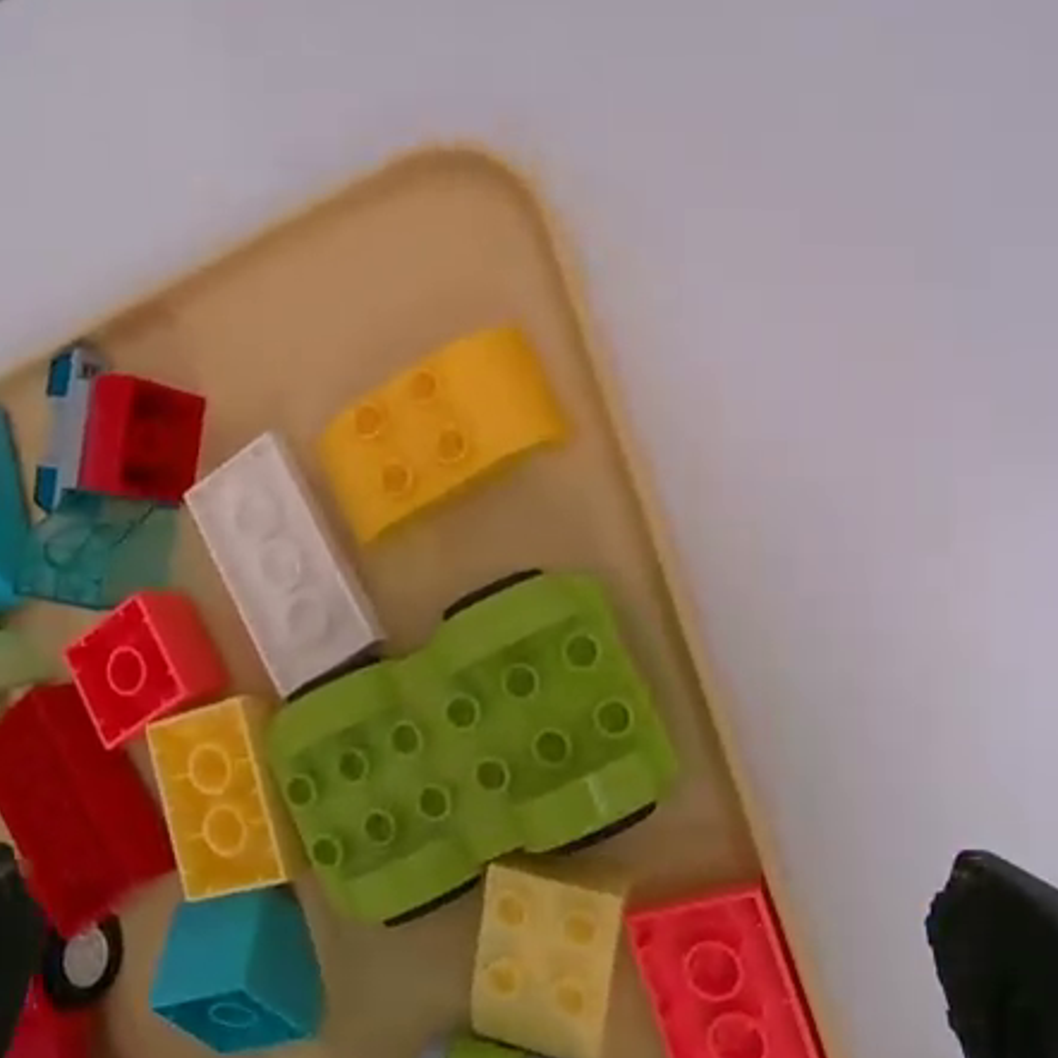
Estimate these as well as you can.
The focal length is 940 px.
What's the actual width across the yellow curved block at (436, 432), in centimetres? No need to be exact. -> 3 cm
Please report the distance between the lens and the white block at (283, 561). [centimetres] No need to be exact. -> 25 cm
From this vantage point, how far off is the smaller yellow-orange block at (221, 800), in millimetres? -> 242 mm
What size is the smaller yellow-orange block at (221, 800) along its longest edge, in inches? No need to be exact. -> 2 in
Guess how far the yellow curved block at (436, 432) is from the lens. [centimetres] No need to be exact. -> 22 cm
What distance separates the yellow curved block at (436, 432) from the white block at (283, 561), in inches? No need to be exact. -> 2 in
